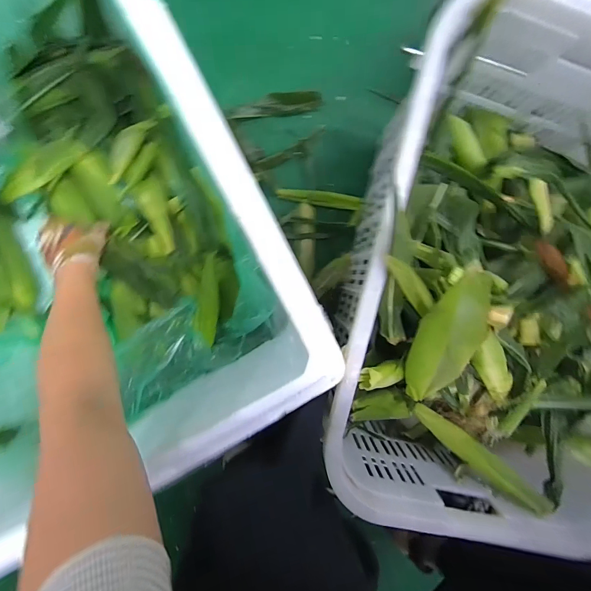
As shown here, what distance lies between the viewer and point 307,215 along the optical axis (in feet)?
2.109

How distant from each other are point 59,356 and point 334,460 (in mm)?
297

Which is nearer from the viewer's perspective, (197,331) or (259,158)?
(197,331)

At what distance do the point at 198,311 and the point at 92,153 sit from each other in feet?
0.952

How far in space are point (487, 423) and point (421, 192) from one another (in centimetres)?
34.4

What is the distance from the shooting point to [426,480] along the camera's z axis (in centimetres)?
45.9

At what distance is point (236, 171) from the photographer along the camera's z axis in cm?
33.1

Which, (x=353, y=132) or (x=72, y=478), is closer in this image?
(x=72, y=478)

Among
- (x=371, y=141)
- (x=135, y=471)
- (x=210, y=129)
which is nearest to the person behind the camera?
(x=135, y=471)

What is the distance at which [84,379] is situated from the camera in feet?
1.015

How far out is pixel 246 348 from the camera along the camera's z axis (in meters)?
0.543

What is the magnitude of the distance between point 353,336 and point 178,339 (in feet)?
0.913

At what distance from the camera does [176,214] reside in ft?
1.801

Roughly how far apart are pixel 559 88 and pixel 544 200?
19.5 cm

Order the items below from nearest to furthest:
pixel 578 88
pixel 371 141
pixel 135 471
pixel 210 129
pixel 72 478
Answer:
pixel 72 478, pixel 135 471, pixel 210 129, pixel 578 88, pixel 371 141

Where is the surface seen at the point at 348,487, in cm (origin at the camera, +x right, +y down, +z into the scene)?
(6.0, 21.7, 38.6)

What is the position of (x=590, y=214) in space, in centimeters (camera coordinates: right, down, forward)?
(40.5, -11.1, 46.9)

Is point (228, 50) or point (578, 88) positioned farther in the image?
point (228, 50)

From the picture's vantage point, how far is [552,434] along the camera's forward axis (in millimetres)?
497

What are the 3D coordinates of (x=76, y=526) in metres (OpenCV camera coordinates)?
(-0.142, 0.150, 0.222)

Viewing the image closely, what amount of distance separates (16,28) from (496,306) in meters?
0.660

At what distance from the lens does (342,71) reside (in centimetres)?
64.0

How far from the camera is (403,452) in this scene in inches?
20.39
